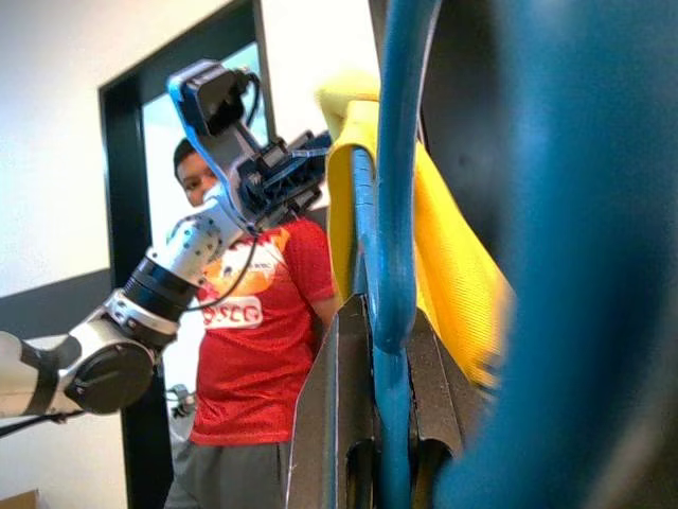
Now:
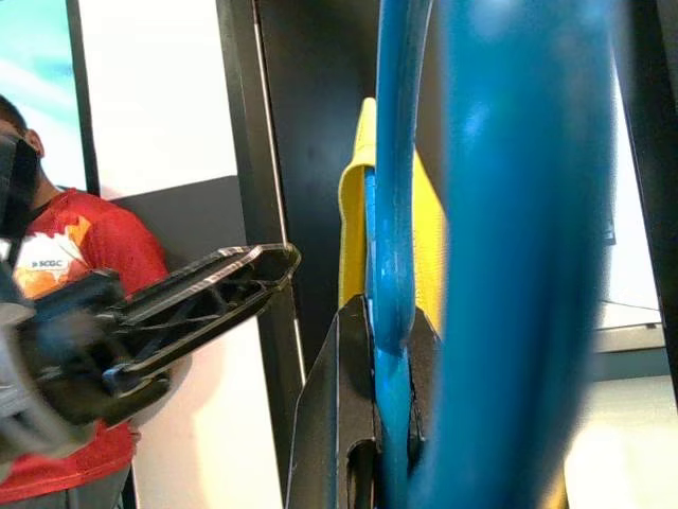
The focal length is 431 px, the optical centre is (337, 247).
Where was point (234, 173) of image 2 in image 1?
hidden
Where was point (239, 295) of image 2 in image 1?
moved
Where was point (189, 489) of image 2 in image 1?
hidden
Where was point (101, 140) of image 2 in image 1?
hidden
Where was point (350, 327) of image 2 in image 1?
on the gripper
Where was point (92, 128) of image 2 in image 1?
hidden
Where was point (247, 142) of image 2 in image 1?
hidden
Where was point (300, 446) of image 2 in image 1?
on the gripper
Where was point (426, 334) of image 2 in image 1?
on the gripper
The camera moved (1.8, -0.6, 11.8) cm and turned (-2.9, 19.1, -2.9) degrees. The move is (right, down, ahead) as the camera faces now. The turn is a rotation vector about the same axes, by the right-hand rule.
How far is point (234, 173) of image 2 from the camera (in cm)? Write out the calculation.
Match in image 1: hidden, so can't triangulate
Estimated depth ≈ 87.4 cm
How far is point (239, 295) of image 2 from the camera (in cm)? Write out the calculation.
Match in image 1: it moved, so can't triangulate
Estimated depth ≈ 16.4 cm
